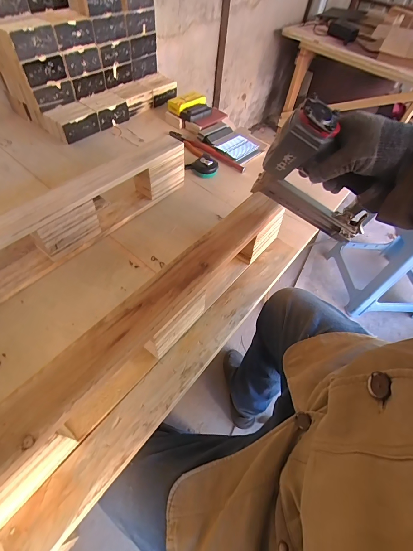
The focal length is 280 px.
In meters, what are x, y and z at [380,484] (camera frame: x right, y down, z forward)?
(0.112, 0.135, 0.178)

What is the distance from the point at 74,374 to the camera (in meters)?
0.323

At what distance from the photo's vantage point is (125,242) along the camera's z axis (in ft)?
1.997

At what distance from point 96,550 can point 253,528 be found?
708 mm

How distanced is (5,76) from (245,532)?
3.648 ft

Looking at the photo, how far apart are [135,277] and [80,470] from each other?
0.325m

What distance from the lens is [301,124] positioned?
0.348m

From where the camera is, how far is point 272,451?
0.363 m

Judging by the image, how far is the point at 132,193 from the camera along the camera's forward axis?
684 mm

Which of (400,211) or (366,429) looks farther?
(400,211)

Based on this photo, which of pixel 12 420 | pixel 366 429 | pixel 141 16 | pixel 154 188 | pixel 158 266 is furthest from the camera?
pixel 141 16

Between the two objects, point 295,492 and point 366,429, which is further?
point 295,492

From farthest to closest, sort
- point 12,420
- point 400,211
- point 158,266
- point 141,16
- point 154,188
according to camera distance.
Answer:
point 141,16
point 154,188
point 158,266
point 400,211
point 12,420

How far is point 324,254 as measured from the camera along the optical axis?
1406 mm

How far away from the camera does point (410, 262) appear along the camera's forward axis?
1006mm

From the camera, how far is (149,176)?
24.80 inches

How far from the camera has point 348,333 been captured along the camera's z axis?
0.567 m

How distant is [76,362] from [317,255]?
131.4cm

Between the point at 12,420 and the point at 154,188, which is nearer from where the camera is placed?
the point at 12,420

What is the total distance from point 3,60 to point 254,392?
1.121 m

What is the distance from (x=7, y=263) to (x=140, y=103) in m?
0.664

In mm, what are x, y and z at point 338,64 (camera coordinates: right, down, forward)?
(621, -994, 1296)

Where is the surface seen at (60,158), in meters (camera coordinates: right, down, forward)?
(-0.401, -0.320, 0.756)
